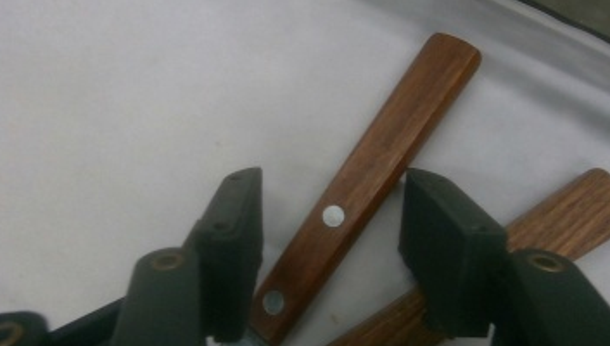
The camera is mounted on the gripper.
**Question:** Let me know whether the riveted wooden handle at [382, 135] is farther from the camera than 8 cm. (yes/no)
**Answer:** yes

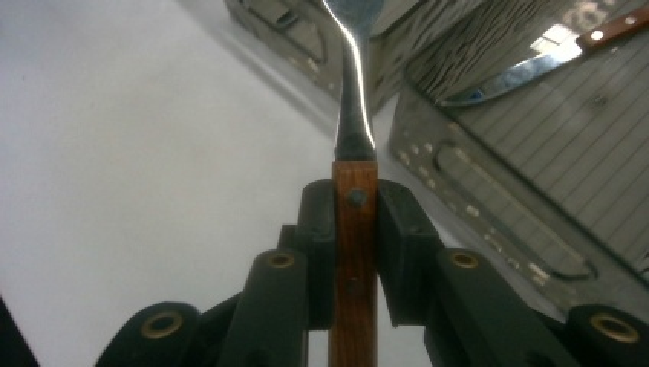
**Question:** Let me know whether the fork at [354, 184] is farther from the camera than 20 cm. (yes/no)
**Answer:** no

